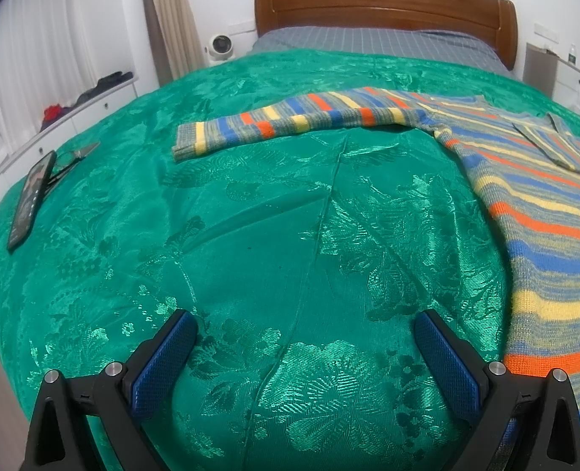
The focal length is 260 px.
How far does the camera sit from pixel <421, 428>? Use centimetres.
Approximately 5.8 cm

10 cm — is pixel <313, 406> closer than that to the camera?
Yes

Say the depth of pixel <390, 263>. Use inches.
Approximately 4.0 in

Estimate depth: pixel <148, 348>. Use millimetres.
Approximately 72 mm

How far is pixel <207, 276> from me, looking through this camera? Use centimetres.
Approximately 10.6 cm

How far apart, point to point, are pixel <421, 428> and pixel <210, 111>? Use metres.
Approximately 0.342 m

